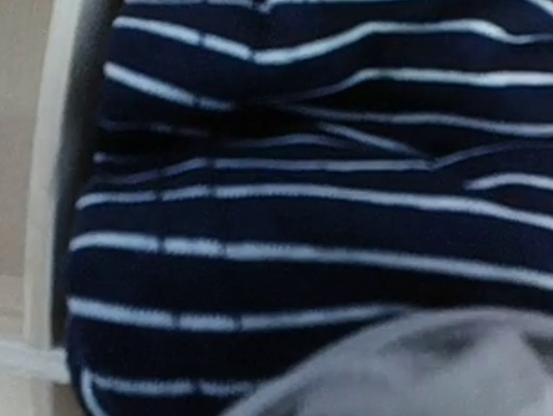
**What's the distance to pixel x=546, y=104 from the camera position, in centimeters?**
Roughly 6.6 centimeters

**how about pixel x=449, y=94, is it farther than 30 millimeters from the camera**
Yes

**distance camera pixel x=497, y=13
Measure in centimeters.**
Roughly 6.4 centimeters

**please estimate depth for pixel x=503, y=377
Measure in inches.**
Roughly 1.8 inches

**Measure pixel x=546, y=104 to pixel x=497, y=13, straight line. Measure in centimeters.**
Roughly 1.2 centimeters

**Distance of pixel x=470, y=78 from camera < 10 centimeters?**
Yes

